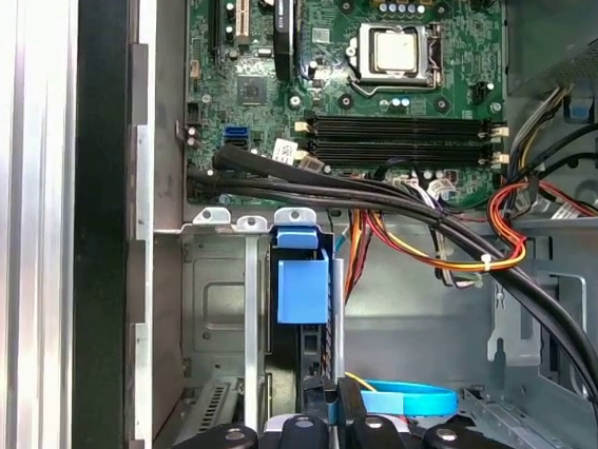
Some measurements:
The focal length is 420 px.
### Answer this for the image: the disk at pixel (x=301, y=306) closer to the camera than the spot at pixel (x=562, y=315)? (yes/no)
Yes.

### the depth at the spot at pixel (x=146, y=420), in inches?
Approximately 6.3 in.

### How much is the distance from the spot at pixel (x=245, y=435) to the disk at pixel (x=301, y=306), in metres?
Approximately 0.070 m.

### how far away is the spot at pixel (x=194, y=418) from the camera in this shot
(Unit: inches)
Approximately 9.8 in.

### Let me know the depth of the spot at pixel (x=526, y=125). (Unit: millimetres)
Approximately 318 mm.

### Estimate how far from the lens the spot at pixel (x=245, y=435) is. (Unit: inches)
Approximately 4.2 in.

